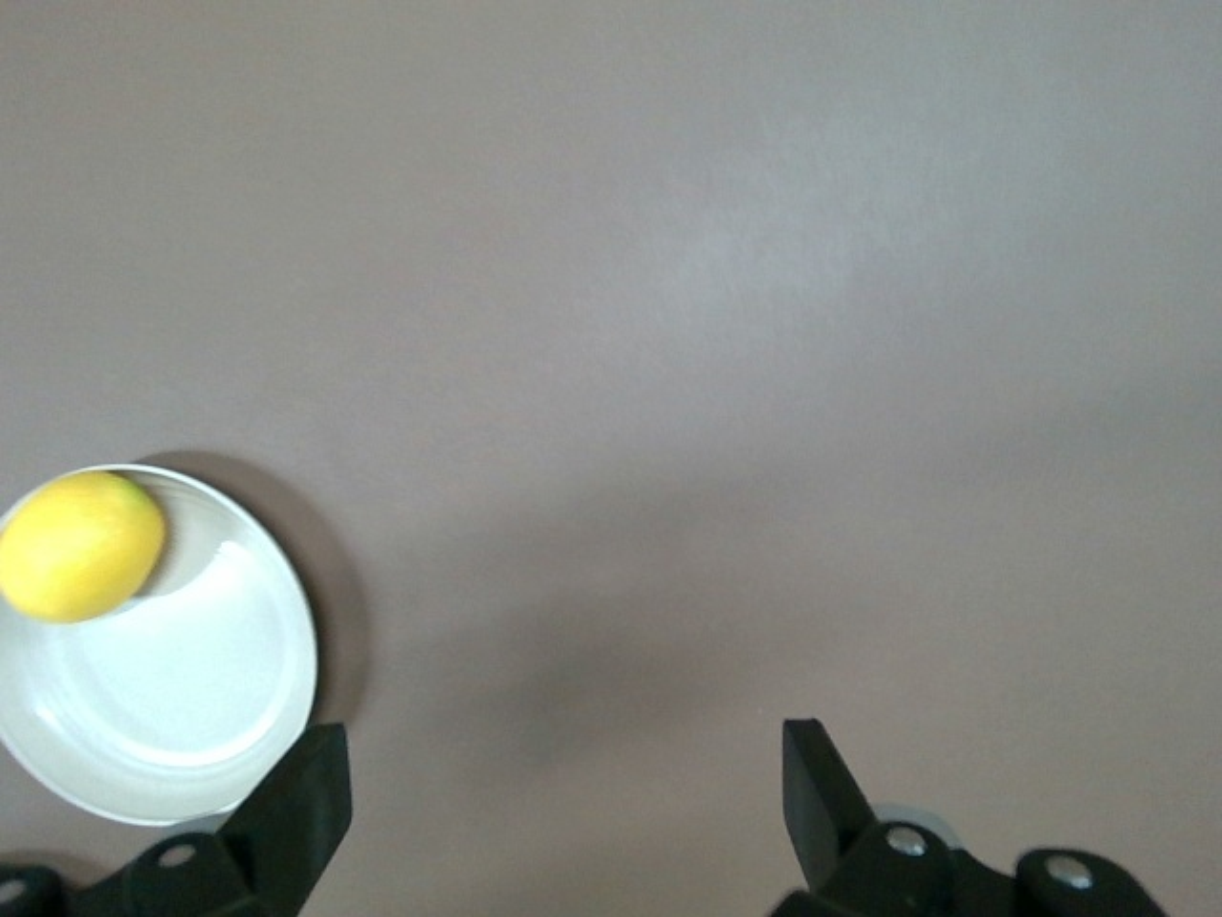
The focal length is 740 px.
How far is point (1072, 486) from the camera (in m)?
0.35
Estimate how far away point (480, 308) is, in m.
0.37
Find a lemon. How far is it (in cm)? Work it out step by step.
Position in the image: (77, 543)
Edge pixels: (84, 472), (84, 619)
Size in pixels = 619 - 472 = 147 px
True size ≈ 7.4 cm
Distance = focal length * true size / size in pixels = 740 * 7.4 / 147 = 37.3 cm
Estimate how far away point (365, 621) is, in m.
0.40
